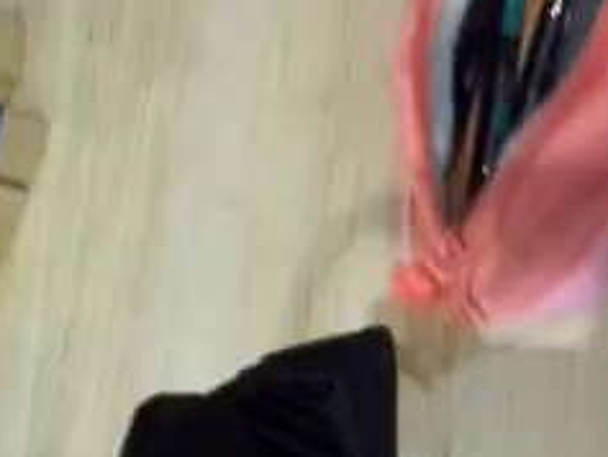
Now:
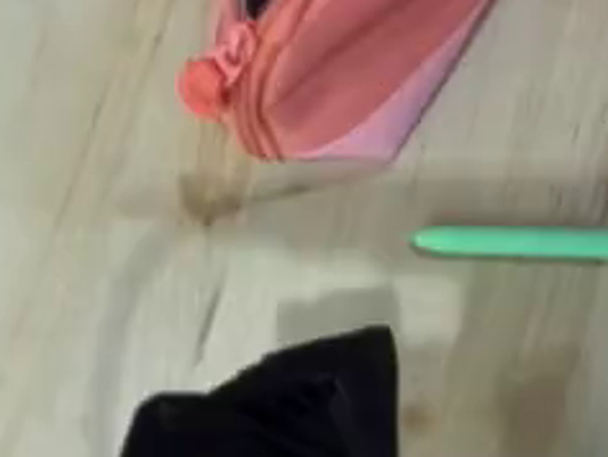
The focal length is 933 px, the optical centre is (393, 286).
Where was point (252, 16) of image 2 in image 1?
[455, 223]
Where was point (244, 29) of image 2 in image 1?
[450, 237]
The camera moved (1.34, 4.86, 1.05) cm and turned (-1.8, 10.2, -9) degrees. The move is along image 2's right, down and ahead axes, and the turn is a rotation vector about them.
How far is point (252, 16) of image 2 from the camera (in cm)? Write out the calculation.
Match in image 1: (455, 223)
Lens distortion: small
Without the rotation = (455, 223) rotated by (1.8, -10.2, 9) degrees = (301, 191)
Shift in y = 191 - 16 = 175 px
Pixels from centre = 191 - 286 = -95 px
Depth = (focal length * move down - pixels from centre * move ahead) / shift = (933 * 4.86 - (-95) * 1.05) / 175 = (4534.38 - (-99.75)) / 175 = 4634.13 / 175 = 26.5 cm
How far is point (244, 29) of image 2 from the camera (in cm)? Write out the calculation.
Match in image 1: (450, 237)
Lens distortion: small
Without the rotation = (450, 237) rotated by (1.8, -10.2, 9) degrees = (293, 204)
Shift in y = 204 - 29 = 175 px
Pixels from centre = 204 - 286 = -82 px
Depth = (focal length * move down - pixels from centre * move ahead) / shift = (933 * 4.86 - (-82) * 1.05) / 175 = (4534.38 - (-86.1)) / 175 = 4620.48 / 175 = 26.4 cm
